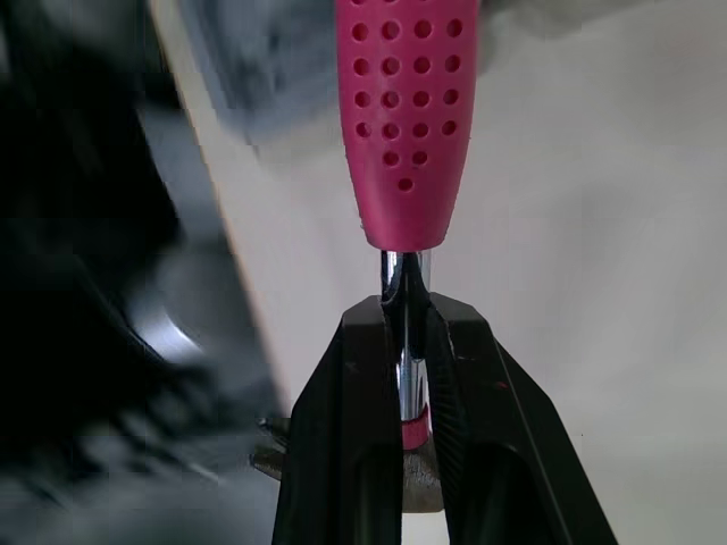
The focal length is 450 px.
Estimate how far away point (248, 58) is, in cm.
19.8
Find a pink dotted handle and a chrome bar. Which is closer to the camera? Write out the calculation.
Pink dotted handle: pixel (407, 51), depth ~ 6.9 cm
Chrome bar: pixel (412, 366), depth ~ 9.5 cm
Depths: 6.9 < 9.5
Answer: pink dotted handle
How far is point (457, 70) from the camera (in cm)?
7.1
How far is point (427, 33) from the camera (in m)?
0.069
